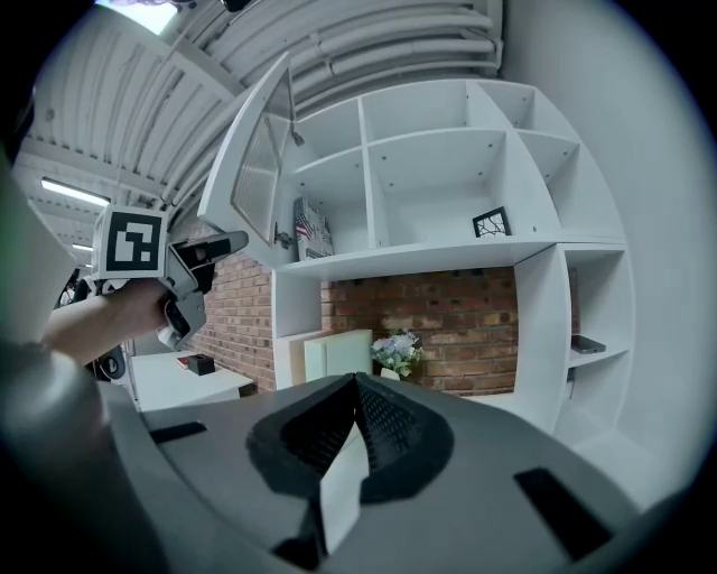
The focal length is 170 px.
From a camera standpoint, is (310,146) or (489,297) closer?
(489,297)

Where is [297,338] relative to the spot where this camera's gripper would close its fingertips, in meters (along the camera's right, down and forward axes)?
(-0.157, 0.074, 0.318)

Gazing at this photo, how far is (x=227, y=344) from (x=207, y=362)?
0.582 ft

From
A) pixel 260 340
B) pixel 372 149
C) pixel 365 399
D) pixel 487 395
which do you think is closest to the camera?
pixel 365 399

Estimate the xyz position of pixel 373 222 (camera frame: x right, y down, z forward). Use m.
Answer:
(0.031, -0.145, 0.350)

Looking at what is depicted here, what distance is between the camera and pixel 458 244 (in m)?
0.29

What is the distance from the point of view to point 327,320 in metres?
0.70

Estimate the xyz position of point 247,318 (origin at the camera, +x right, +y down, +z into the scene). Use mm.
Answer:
(-656, 170, 878)

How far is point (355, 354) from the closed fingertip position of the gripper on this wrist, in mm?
360

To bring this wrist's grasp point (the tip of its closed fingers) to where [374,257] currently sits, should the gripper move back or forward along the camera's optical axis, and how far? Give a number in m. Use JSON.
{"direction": "forward", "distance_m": 0.246}

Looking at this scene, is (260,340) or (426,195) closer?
(426,195)

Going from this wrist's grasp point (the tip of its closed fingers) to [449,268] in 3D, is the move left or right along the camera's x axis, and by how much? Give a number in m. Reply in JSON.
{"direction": "right", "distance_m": 0.290}

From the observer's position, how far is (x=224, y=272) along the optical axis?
3.291 feet

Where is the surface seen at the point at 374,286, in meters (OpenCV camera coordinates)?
(0.058, -0.013, 0.642)

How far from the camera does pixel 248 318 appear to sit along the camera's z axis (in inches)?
34.42

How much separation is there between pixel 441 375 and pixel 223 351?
4.299 ft

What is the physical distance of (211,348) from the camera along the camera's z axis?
1.02 m

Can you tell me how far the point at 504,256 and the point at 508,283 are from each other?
220mm

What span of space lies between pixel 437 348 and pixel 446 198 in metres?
0.53

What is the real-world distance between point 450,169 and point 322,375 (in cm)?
68.6

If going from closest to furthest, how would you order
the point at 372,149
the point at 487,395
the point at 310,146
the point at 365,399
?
the point at 365,399
the point at 372,149
the point at 487,395
the point at 310,146

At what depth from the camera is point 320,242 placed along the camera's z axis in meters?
0.55

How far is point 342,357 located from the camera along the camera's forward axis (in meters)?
0.39

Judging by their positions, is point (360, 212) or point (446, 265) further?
point (360, 212)

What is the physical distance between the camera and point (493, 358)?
0.47 metres

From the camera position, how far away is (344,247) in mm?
626

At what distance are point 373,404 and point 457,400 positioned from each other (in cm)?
4.5
